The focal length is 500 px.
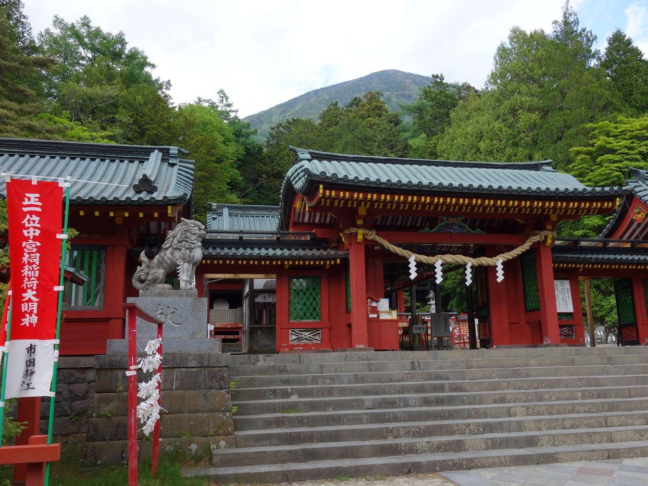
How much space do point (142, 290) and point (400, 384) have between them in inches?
166

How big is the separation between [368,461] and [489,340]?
8234 mm

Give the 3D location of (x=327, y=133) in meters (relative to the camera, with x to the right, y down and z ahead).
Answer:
(0.27, -8.44, 38.29)

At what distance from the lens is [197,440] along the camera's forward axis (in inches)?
244

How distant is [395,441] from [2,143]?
1157 centimetres

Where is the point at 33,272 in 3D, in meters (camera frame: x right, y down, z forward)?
(-2.44, 0.25, 4.24)

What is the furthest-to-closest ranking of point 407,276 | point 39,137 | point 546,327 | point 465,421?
point 39,137, point 407,276, point 546,327, point 465,421

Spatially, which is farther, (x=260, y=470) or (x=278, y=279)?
(x=278, y=279)

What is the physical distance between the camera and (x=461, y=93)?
4274cm

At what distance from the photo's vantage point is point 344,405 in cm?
735

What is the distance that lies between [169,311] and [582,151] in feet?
76.8

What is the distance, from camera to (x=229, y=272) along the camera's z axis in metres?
12.8

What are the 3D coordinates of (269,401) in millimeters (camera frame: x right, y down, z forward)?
(-794, 2295, 7214)

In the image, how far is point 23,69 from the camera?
20711mm

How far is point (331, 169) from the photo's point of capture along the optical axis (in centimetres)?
1193

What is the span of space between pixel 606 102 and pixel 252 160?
23.6 metres

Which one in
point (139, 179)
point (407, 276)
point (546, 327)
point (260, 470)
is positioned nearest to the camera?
point (260, 470)

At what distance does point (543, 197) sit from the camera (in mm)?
11452

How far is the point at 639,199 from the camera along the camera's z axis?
1465 centimetres

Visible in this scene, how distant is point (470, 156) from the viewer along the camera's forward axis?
90.5ft

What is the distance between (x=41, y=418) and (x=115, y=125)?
24265 millimetres

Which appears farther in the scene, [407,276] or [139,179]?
[407,276]
